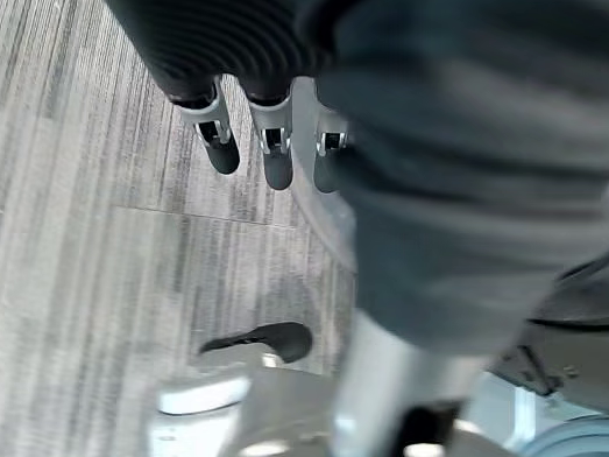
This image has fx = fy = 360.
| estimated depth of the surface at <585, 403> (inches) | 9.8 |
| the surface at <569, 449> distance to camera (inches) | 11.3 |
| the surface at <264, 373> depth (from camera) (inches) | 9.3 |
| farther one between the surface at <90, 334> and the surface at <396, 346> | surface at <90, 334> |
